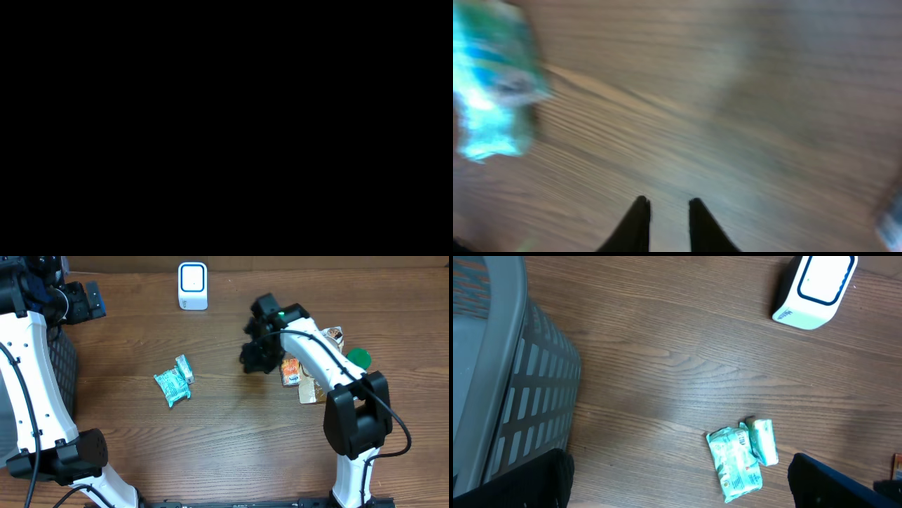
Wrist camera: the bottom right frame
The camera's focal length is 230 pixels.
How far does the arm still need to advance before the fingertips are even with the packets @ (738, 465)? 21.4cm.
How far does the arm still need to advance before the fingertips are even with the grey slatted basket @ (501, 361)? 5.5cm.
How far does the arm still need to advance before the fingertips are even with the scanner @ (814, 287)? 32.6cm.
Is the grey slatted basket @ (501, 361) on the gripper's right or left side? Left.
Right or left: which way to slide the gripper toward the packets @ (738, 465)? Right.
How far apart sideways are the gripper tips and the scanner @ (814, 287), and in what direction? 22.0cm to the right.
